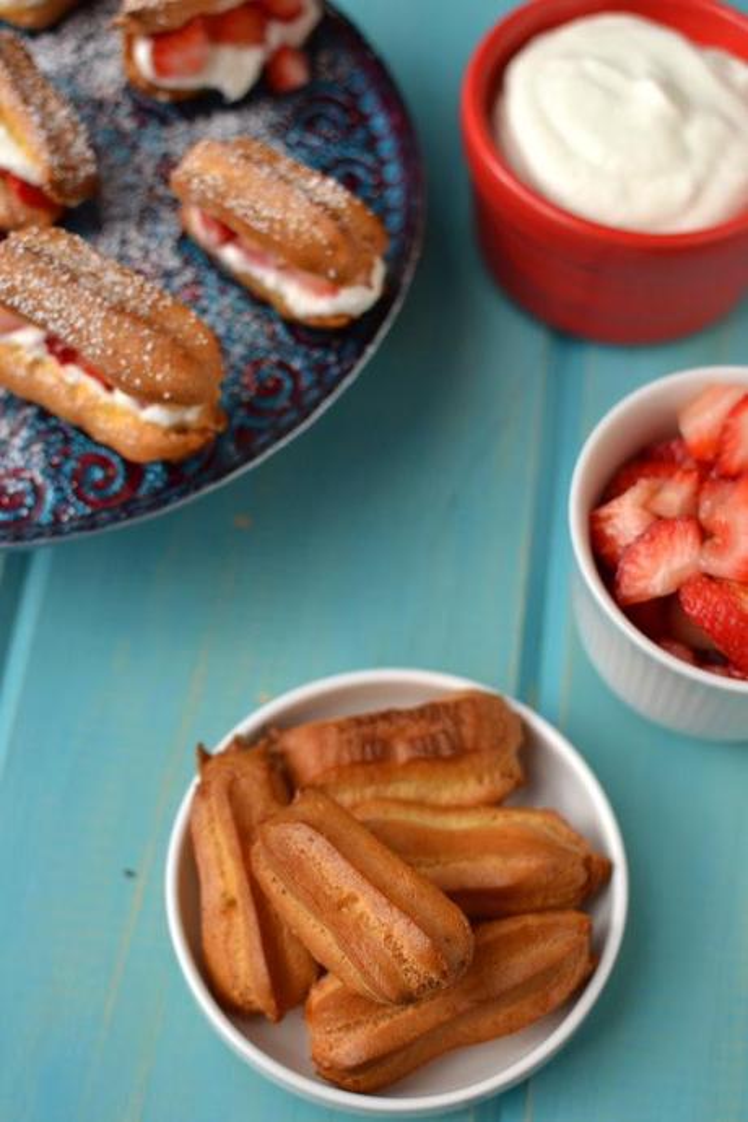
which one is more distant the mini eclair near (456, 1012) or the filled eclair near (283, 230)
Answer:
The filled eclair is the more distant one.
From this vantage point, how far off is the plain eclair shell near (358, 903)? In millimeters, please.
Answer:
Roughly 735 mm.
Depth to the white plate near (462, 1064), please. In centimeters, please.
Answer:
The depth is 77.6 cm.
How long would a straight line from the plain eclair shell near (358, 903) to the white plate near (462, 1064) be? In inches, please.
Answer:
Approximately 3.2 in.
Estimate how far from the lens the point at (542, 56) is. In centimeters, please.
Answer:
The depth is 91.2 cm.
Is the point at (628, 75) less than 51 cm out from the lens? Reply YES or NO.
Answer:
NO
